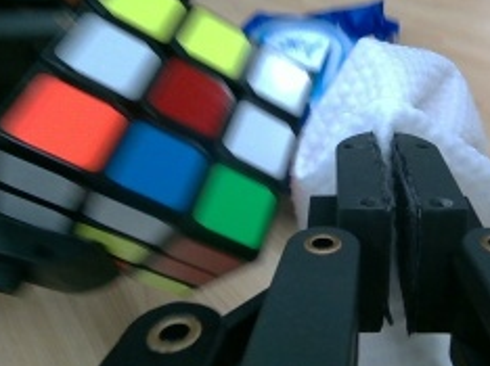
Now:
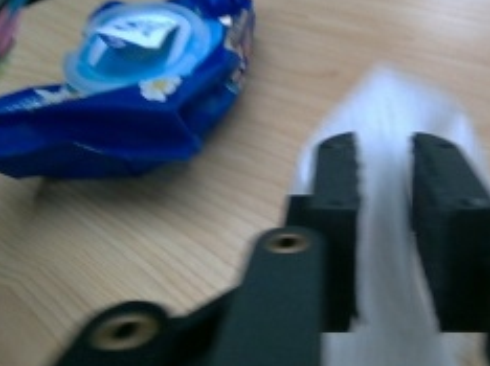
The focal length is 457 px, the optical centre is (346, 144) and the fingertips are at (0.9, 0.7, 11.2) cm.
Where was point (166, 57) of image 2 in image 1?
[322, 77]
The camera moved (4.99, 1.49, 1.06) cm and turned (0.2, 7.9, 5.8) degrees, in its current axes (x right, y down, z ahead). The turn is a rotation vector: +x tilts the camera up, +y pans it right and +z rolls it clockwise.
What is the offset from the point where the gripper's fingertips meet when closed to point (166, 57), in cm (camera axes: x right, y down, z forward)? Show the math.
Match in image 1: (322, 77)
Lens distortion: small
Without the rotation = (322, 77) rotated by (-0.2, -7.9, -5.8) degrees = (251, 83)
Disparity in x = 251 − 166 = 85 px
Pixels from centre = 251 − 346 = -95 px
Depth = (focal length × move right − pixels from centre × move ahead) / disparity = (457 × 4.99 − (-95) × 1.06) / 85 = (2280.43 − (-100.7)) / 85 = 2381.13 / 85 = 28.0 cm
Right of the camera = (x − centre x) × depth / focal length = (166 − 346) × 28.0 / 457 = -11.0 cm
Down from the camera = (y − centre y) × depth / focal length = (57 − 144) × 28.0 / 457 = -5.3 cm
From the fingertips = (right, down, depth) − fingertips = (-11.0, -5.3, 28.0) − (0.9, 0.7, 11.2) = (-11.9, -6.0, 16.8) cm
Would closing now pinch that exact spot? no
